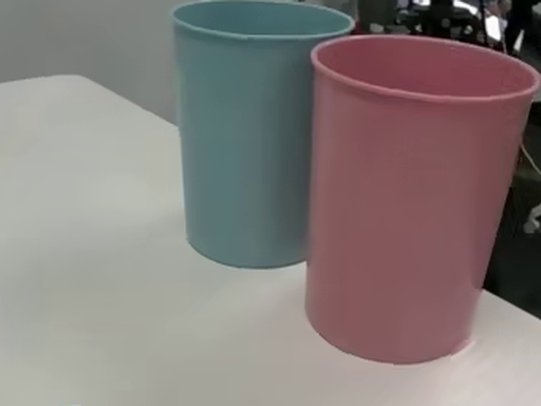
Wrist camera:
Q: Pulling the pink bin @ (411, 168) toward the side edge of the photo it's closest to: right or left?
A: right
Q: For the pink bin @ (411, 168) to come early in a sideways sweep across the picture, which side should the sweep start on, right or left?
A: right
